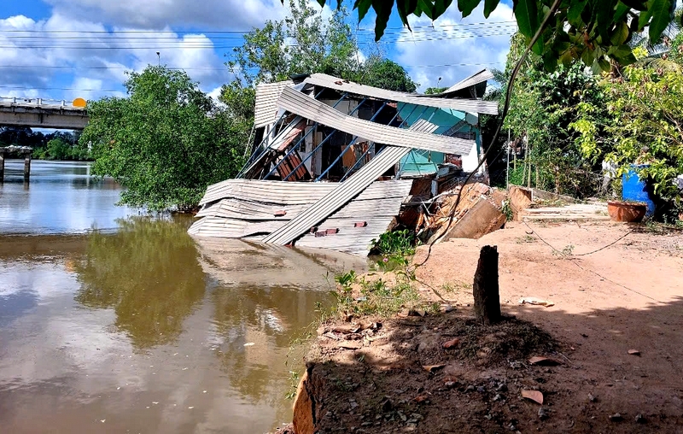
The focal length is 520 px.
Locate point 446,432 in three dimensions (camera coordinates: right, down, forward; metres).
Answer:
(0.62, 1.28, 3.12)

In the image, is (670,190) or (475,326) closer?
(475,326)

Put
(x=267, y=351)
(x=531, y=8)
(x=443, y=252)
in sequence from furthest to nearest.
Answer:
(x=443, y=252) > (x=267, y=351) > (x=531, y=8)

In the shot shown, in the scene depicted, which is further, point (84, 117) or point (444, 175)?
point (84, 117)

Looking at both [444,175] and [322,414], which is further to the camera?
[444,175]

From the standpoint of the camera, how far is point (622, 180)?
42.2ft

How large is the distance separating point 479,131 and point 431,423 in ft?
51.7

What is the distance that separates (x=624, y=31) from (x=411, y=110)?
14.4 metres

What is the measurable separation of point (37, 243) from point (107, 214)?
714 cm

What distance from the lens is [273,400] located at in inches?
207

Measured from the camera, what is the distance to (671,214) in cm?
1191

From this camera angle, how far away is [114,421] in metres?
4.76

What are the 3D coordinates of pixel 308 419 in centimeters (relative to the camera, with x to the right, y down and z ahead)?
(-24, 150, 388)

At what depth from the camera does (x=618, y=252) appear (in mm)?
9086

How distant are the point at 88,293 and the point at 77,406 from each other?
4.51 metres

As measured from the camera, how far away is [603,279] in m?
7.30

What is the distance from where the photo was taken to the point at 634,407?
132 inches

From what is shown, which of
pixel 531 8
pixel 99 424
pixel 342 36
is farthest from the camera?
pixel 342 36

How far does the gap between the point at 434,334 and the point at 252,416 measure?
6.18ft

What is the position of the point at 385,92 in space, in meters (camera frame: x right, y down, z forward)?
(1.46, -4.13, 17.41)

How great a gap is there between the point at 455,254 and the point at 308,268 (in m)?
3.61

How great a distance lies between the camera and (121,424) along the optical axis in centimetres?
472

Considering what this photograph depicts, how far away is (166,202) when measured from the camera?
64.2ft
